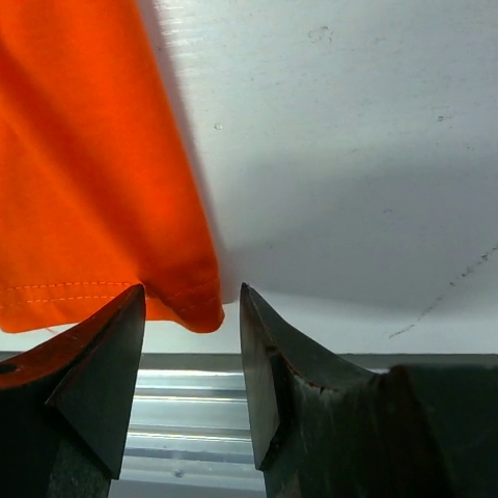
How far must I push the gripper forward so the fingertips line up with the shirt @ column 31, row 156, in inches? The shirt @ column 31, row 156 is 1.2in ahead.
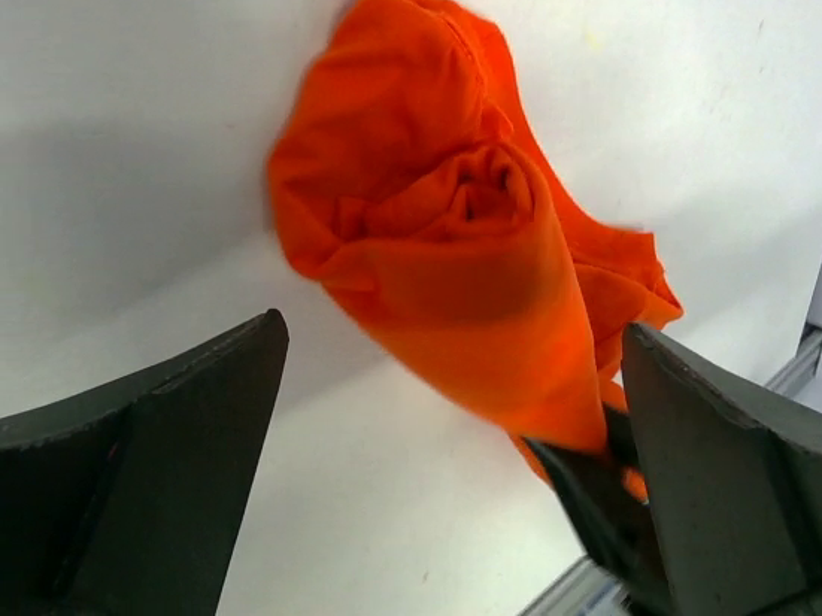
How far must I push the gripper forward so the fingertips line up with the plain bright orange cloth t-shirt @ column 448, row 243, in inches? The plain bright orange cloth t-shirt @ column 448, row 243 is 1.3in ahead.
